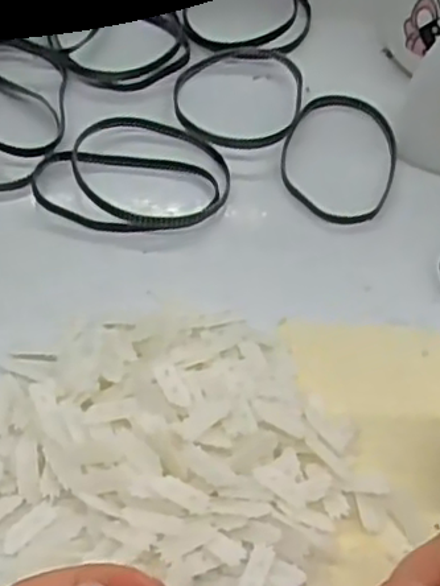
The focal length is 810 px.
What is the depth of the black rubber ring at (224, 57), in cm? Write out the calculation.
Endpoints: (173, 96), (304, 96)
Actual size ≈ 5.7 cm
Size in pixels = 304 − 173 = 131 px
Distance = focal length × actual size ÷ size in pixels = 810 × 5.7 ÷ 131 = 35.2 cm
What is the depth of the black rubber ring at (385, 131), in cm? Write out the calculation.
Endpoints: (338, 94), (338, 225)
Actual size ≈ 5.5 cm
Size in pixels = 225 − 94 = 131 px
Distance = focal length × actual size ÷ size in pixels = 810 × 5.5 ÷ 131 = 34.0 cm
